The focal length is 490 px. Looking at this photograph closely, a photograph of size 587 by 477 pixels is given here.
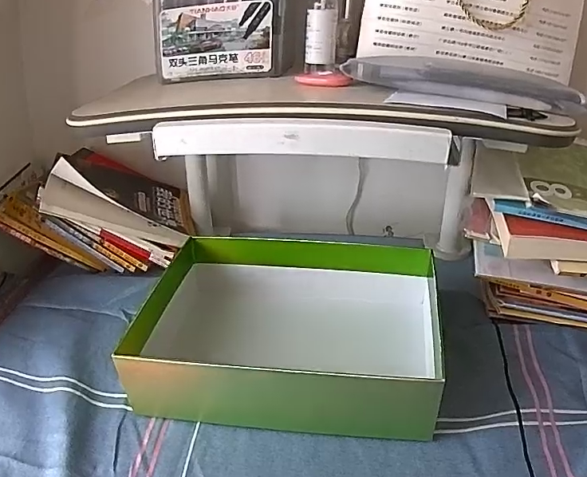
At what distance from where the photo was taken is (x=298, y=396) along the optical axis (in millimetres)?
370

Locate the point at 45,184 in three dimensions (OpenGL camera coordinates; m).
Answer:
(-0.323, 0.084, -0.578)

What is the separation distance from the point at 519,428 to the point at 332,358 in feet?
0.630

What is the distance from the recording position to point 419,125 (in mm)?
377

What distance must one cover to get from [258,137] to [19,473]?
358 millimetres

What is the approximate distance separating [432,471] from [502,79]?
1.147ft

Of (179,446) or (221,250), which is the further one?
(221,250)

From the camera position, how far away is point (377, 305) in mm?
543

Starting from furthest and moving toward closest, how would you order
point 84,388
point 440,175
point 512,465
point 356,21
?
point 440,175 > point 356,21 > point 84,388 > point 512,465

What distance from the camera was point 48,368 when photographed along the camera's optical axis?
0.482 meters

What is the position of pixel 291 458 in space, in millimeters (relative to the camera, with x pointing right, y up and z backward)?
(-6, -176, -371)

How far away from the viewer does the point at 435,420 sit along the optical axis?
0.360 meters

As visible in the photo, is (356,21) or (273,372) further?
(356,21)

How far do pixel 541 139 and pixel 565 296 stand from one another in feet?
0.705

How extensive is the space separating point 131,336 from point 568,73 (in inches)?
21.25

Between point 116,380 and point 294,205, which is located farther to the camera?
point 294,205

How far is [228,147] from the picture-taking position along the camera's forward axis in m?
0.399

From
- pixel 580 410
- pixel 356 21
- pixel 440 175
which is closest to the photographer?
pixel 580 410

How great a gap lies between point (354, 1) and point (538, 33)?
0.207m

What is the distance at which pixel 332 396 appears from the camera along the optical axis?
363 mm

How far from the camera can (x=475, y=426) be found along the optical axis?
383mm

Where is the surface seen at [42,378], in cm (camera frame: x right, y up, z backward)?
(-28.0, -13.1, -47.0)

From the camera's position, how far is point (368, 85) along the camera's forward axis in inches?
17.76
